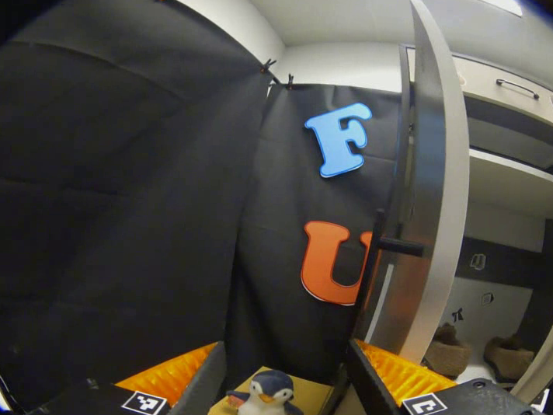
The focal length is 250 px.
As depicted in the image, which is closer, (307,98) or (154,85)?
(154,85)

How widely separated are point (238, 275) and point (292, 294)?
228 millimetres

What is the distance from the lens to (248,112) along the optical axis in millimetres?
977

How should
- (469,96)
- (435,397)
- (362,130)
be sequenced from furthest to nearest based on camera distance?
(362,130) > (469,96) > (435,397)

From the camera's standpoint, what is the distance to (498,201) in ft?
1.453

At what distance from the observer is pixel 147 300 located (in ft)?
1.987

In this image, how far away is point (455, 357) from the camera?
27.5cm

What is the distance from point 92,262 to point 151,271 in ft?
0.621

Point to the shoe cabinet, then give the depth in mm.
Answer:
(502, 179), 336 mm

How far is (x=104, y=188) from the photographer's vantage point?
0.511 meters

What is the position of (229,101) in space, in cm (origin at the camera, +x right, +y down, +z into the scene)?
(-18.6, -46.8, 86.9)

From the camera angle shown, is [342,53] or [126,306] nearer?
[126,306]

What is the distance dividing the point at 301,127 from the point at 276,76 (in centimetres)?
44.8

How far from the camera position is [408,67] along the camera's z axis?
39.3cm

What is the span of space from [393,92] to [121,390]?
1.317 m

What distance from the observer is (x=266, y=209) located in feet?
3.144

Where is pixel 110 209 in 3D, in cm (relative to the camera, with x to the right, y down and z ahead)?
(-42.2, -0.9, 53.0)

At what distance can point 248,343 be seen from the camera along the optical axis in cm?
86.4
